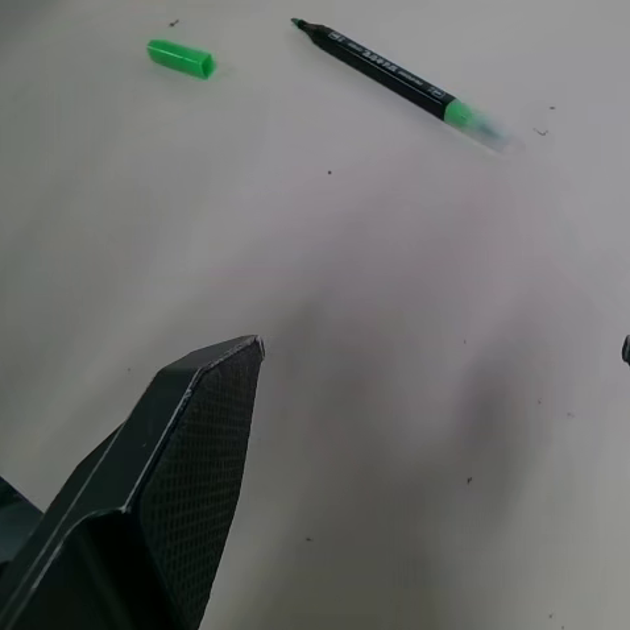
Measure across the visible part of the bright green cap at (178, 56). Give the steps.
Actual size ≈ 3.3 cm
Endpoints: (148, 47), (213, 68)
Size in the image = √((213 − 148)² + (68 − 47)²) = 68 px
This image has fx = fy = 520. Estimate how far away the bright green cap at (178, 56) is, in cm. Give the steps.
Depth = focal length × actual size ÷ size in the image = 520 × 3.3 ÷ 68 = 25.2 cm
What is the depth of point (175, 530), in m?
0.064
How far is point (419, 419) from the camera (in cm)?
18.4
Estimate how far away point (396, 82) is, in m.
0.259
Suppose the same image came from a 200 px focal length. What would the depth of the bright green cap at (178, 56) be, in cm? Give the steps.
Depth = focal length × actual size ÷ size in the image = 200 × 3.3 ÷ 68 = 9.7 cm
